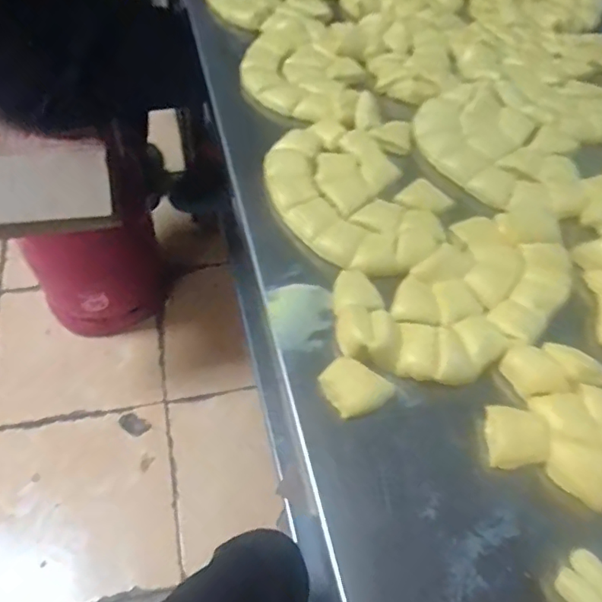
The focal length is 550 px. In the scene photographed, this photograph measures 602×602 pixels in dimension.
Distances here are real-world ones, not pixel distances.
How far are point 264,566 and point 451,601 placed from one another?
1.101 ft

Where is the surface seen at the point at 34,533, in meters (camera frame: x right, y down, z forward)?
(-0.561, 0.489, 1.151)

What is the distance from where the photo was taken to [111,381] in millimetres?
1345

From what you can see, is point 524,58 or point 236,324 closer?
point 524,58

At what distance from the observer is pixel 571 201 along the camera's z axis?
1.765 feet

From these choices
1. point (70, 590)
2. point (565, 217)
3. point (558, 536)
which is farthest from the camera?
point (70, 590)

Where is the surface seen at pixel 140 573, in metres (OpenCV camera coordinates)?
(-0.328, 0.558, 1.119)

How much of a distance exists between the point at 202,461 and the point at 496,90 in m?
0.987

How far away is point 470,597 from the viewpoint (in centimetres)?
33.6

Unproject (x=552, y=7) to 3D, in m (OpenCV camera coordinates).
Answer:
(0.360, -0.421, 0.784)

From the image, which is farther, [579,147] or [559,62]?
[559,62]

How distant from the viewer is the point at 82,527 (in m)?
1.156

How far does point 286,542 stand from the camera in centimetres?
63.7

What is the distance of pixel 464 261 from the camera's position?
1.554ft

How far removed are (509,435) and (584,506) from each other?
6.3 centimetres

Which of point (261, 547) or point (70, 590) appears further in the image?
point (70, 590)

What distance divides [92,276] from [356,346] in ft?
3.599

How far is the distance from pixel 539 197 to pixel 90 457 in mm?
1095

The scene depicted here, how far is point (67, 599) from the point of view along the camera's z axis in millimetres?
1079

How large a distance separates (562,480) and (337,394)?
0.163 m

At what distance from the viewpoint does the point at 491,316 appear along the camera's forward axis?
17.49 inches

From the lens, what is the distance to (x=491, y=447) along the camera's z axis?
1.259ft

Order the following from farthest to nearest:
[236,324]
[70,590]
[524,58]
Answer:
[236,324] > [70,590] > [524,58]
